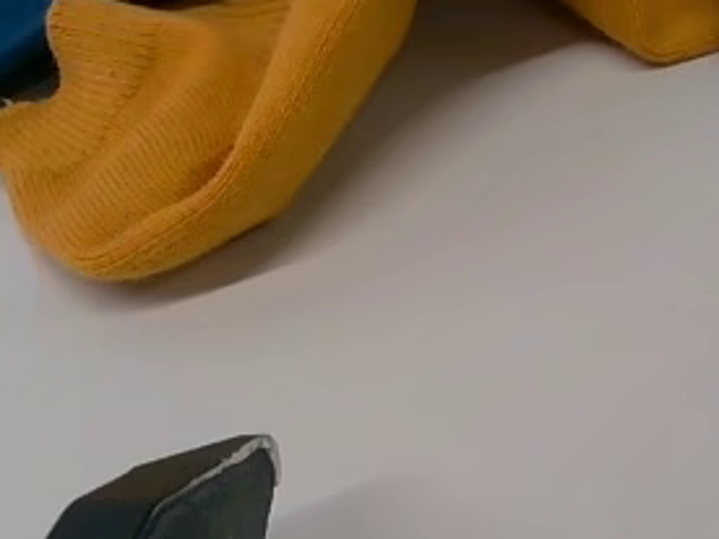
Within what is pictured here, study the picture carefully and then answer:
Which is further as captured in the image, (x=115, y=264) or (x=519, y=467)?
(x=115, y=264)

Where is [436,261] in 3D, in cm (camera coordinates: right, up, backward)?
(1.1, 0.1, -14.6)

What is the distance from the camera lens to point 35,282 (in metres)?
0.166

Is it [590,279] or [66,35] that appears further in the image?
[66,35]

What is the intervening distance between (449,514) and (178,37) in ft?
0.314

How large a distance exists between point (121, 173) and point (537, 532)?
0.275ft

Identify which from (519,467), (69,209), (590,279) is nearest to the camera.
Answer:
(519,467)

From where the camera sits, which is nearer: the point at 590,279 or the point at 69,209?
the point at 590,279

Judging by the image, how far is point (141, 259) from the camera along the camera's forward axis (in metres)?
0.148

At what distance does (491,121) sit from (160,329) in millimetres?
62

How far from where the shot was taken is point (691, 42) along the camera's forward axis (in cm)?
16.8

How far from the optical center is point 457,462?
0.116m

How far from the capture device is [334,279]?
14.9 cm

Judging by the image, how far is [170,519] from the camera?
0.076 m

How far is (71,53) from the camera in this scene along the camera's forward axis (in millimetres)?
181

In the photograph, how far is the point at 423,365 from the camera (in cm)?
13.0

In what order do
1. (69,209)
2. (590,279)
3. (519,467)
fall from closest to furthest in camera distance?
1. (519,467)
2. (590,279)
3. (69,209)

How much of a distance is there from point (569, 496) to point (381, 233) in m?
0.058

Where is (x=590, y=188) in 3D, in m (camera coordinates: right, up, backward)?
(0.034, 0.012, -0.151)

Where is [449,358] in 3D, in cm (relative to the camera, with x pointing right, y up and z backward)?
(1.1, -1.1, -13.1)

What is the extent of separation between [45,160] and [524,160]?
2.91 inches

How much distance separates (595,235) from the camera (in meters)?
0.142
